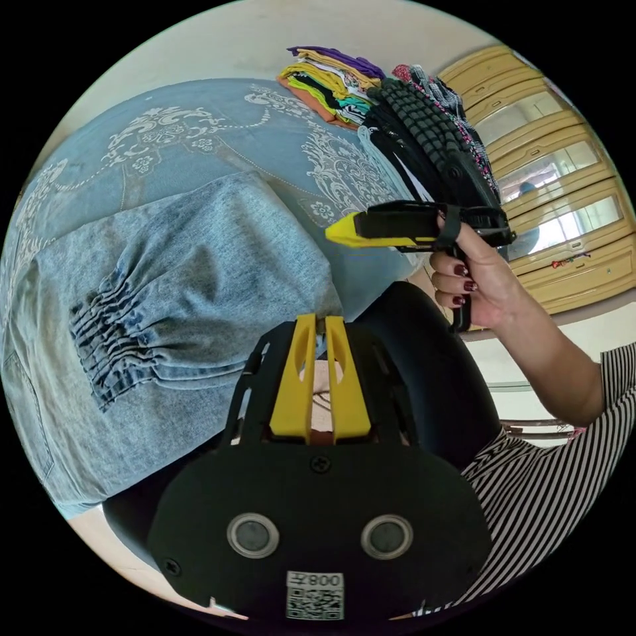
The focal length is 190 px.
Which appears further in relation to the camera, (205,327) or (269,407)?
(205,327)

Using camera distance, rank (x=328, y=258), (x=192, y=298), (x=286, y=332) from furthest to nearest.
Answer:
(x=328, y=258) → (x=192, y=298) → (x=286, y=332)

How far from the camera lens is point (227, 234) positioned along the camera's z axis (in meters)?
0.178

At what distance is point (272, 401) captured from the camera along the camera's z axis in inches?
2.80

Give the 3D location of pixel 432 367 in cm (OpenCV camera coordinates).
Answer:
(17.3, 6.7, 25.5)

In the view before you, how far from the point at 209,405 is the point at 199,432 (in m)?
0.030

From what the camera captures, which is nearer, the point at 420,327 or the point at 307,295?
the point at 307,295

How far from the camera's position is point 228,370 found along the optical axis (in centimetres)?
17.1

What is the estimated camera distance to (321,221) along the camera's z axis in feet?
0.923

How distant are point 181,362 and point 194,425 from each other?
6.3cm

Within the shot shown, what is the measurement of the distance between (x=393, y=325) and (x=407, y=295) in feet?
0.215

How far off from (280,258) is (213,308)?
91 mm

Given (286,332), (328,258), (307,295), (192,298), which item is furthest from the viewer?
(328,258)

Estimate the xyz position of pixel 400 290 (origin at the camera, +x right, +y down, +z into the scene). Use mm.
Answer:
(143, -61, 317)

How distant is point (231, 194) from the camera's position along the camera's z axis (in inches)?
7.01

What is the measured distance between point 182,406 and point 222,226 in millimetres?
195

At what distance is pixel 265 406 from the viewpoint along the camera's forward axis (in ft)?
0.225

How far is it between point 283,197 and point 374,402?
31.2 cm

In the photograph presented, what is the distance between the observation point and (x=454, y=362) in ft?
0.832

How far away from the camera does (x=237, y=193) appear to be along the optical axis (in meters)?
0.181

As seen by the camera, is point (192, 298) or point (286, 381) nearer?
point (286, 381)

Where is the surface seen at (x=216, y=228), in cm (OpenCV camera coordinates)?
(-11.8, -10.8, 17.5)

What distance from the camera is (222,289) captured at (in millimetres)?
174
